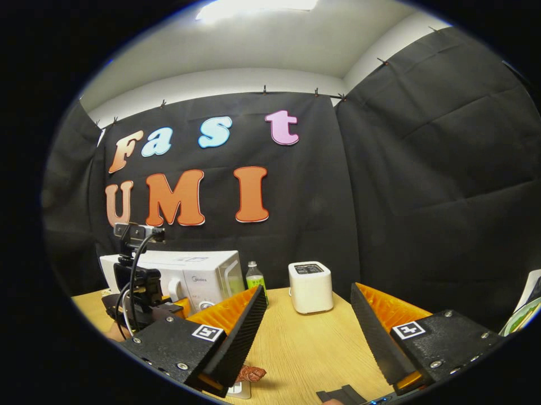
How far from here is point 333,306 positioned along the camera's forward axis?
1.551ft

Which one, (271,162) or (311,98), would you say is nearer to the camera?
(271,162)

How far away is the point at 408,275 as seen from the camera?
53.3 centimetres

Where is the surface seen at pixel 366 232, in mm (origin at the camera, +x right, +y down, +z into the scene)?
(500, 179, 844)

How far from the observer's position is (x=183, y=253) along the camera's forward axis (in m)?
0.567

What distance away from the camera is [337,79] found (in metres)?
2.094

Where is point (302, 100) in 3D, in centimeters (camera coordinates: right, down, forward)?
(19.6, -88.0, 115.2)

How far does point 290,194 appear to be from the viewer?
0.954 metres

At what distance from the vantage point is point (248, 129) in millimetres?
1025

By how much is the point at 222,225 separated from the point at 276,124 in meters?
0.756

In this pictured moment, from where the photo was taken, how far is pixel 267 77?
1.879 metres

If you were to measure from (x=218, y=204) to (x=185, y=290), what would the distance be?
628 millimetres

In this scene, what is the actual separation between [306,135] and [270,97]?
0.477 meters

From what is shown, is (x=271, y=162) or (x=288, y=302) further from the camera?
(x=271, y=162)

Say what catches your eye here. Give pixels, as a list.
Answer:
- food (251,373)

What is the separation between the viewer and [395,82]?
1.886 ft

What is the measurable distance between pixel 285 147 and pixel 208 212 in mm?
598
